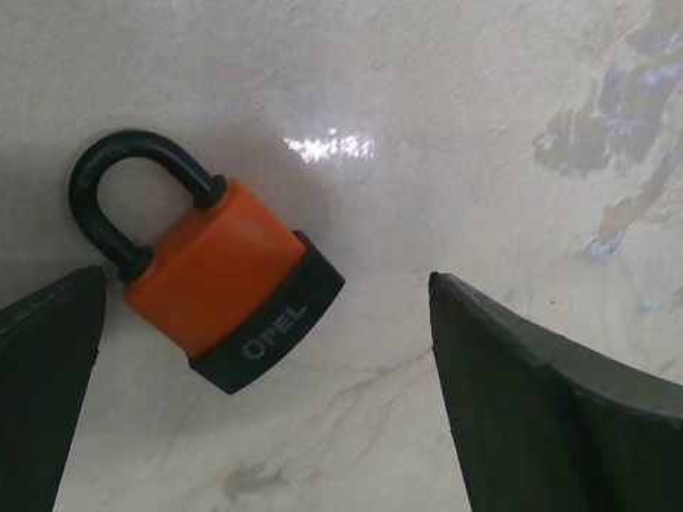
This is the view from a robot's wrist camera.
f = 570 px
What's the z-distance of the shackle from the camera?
13.5 cm.
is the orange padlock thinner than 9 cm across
Yep.
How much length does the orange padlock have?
7.2 cm.
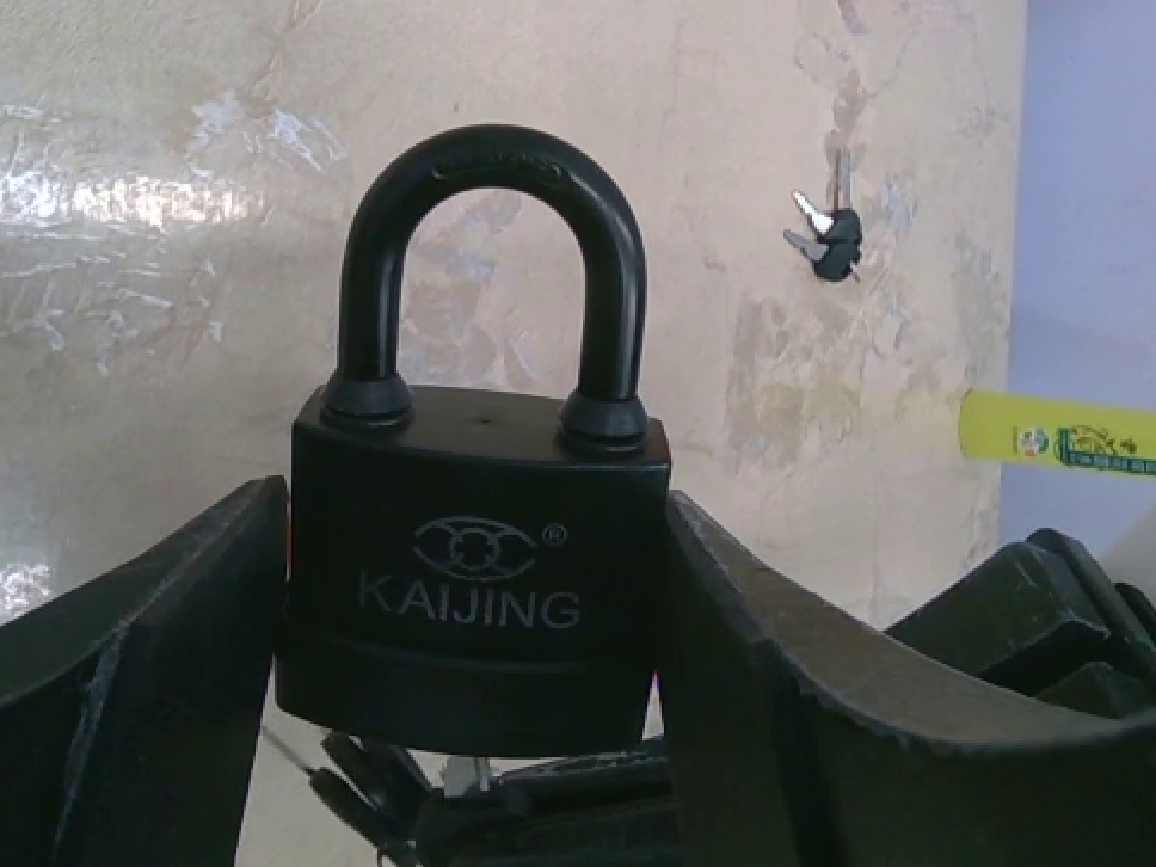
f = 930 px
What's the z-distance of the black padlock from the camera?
12.2 cm.
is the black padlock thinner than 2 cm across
Nope.
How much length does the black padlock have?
8.4 cm.
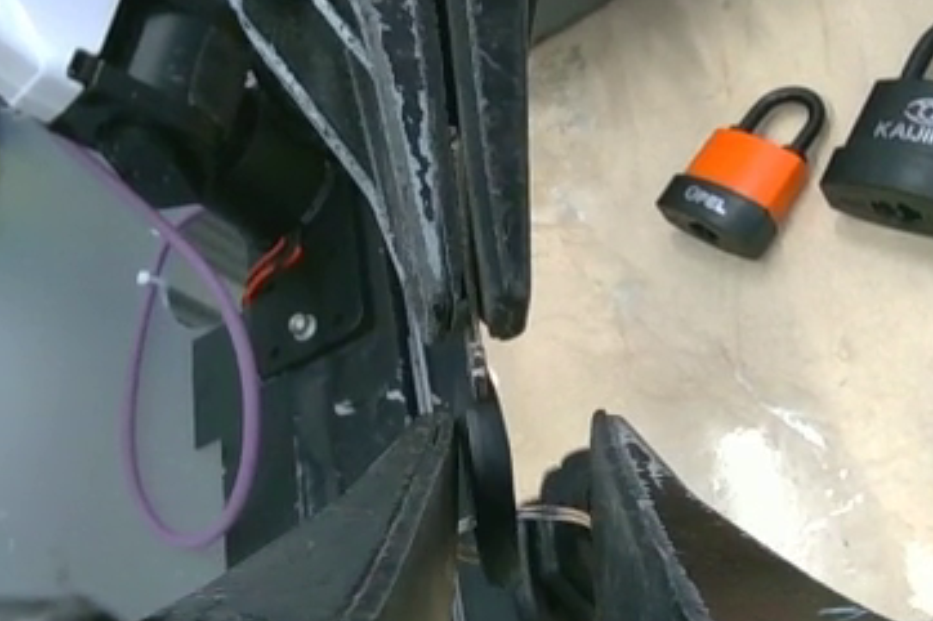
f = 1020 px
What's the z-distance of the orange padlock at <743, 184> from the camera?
38.2 cm.
